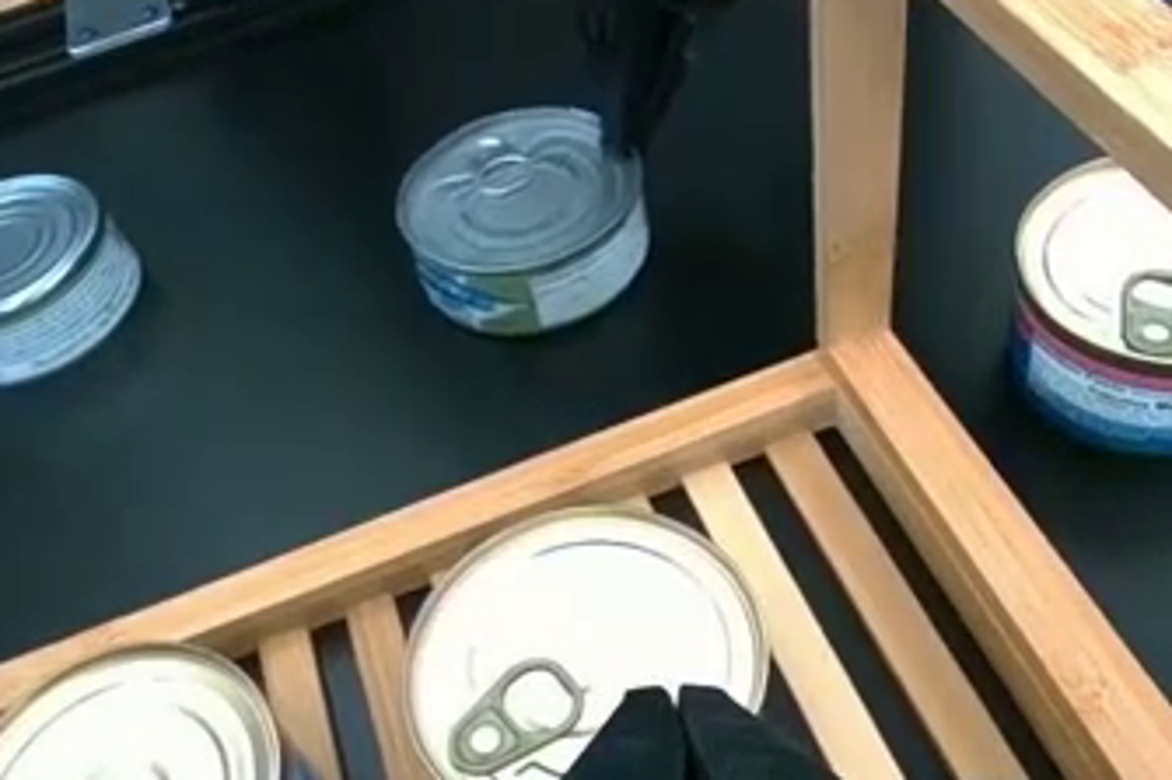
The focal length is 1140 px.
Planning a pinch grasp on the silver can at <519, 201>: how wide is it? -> roughly 80mm
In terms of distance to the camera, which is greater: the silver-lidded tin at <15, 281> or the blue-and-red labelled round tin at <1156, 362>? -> the silver-lidded tin
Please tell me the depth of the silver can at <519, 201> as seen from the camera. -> roughly 386mm
